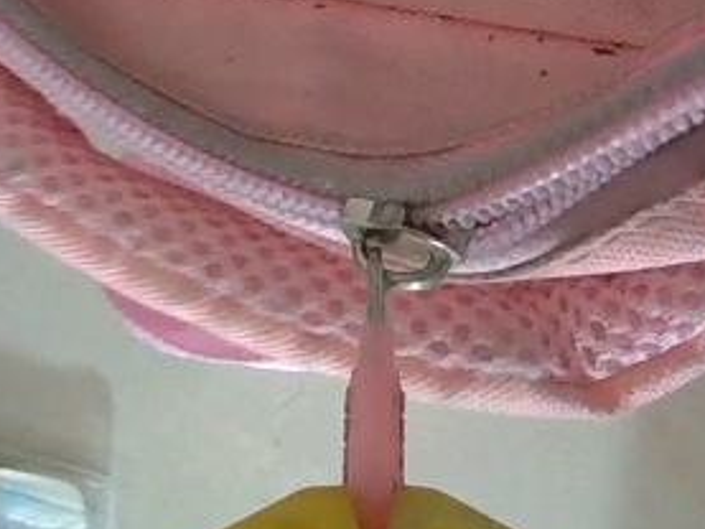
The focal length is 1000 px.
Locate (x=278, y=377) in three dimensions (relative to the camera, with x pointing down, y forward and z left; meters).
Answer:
(0.022, 0.203, 0.015)

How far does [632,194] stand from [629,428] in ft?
0.236

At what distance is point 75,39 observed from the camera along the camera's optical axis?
127 mm

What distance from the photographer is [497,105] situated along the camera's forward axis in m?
0.127

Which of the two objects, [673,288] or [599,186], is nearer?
[599,186]

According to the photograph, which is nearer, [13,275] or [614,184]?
[614,184]

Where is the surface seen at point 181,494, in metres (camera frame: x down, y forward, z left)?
(0.048, 0.215, 0.036)

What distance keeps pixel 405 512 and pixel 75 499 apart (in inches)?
5.99

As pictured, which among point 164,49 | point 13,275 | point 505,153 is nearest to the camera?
point 505,153

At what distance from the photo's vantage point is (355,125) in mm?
128

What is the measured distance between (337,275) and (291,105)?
24mm

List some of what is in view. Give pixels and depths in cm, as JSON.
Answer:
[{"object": "metal slider", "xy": [400, 245], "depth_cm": 11.6}]

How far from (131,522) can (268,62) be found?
0.126 metres

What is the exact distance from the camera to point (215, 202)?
0.455 feet

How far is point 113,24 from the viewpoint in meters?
0.136

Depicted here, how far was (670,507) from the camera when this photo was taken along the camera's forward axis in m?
0.178

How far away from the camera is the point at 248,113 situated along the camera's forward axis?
5.10 inches

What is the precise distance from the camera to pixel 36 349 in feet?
0.731
